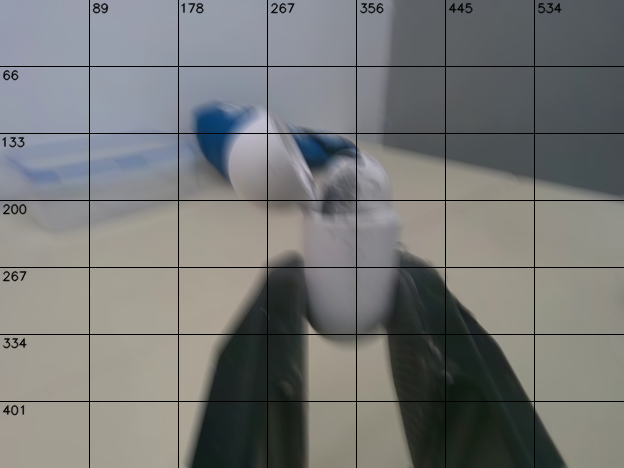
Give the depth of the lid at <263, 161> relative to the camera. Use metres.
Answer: 0.072 metres.
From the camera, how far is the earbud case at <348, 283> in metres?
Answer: 0.075 metres.
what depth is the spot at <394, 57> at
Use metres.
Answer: 0.906 metres.
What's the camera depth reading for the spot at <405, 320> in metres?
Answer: 0.072 metres.
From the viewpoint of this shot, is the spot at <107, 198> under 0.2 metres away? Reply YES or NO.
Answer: NO.
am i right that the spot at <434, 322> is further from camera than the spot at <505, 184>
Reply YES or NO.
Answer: NO.
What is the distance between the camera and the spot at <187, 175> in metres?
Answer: 0.504 metres.
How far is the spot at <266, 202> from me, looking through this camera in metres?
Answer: 0.077 metres.
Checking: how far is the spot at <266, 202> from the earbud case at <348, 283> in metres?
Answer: 0.023 metres.
